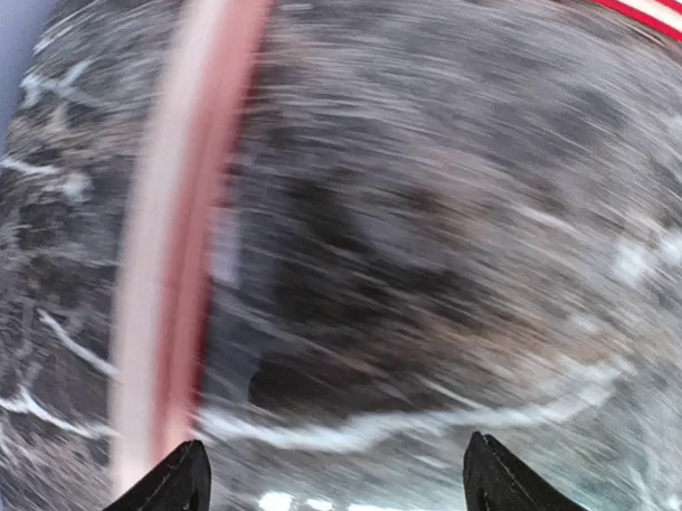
(1) depth from camera for point (144, 310)
Solution: Point (144, 310) sits about 12.5 cm away.
(2) Distance from camera to point (504, 428): does it exceed 22 cm? (Y/N)
Solution: N
(3) Report the point-to-point distance between point (139, 291) and point (584, 441).
Solution: I get 17.6 cm.
(4) Report the depth value at point (608, 230).
Solution: Depth: 11.7 cm.
(5) Tell me if point (139, 291) is nearer to the camera than 7 cm. (Y/N)
Solution: N
(6) How far is point (659, 216) from me, looking through this camera?
Solution: Estimated at 11.6 cm.
